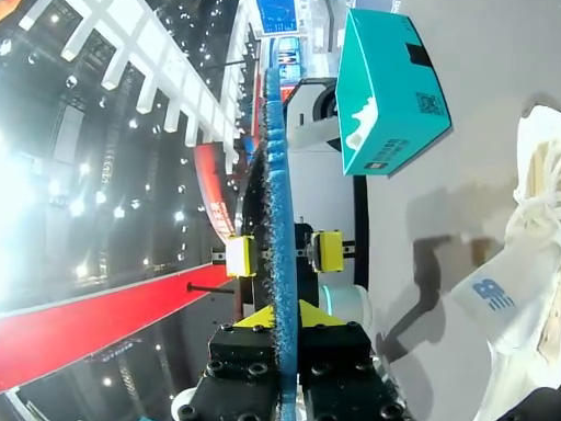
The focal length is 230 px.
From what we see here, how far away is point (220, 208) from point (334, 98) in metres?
4.369

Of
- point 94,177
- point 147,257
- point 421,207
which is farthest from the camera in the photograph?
point 147,257

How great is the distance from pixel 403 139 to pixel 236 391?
446mm

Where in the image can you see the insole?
(281,165)

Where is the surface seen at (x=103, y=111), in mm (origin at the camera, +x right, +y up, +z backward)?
(-3824, 2160, -3585)

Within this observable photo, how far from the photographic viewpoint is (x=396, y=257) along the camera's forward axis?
586mm

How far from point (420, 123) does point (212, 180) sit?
6322 mm

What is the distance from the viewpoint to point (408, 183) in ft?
1.655

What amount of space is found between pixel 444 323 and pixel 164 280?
19.066 feet

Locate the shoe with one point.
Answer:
(548, 263)

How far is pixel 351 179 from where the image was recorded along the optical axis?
256.0cm

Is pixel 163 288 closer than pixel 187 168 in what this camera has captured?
Yes

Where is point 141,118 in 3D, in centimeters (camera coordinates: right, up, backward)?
(-340.8, 225.9, -465.6)

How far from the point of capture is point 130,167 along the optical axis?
4529 mm

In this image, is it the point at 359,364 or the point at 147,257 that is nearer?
the point at 359,364

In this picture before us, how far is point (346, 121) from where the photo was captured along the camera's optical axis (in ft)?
2.140

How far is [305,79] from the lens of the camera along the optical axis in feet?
9.206

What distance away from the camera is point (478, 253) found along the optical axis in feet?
0.783

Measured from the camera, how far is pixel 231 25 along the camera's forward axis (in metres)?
6.232
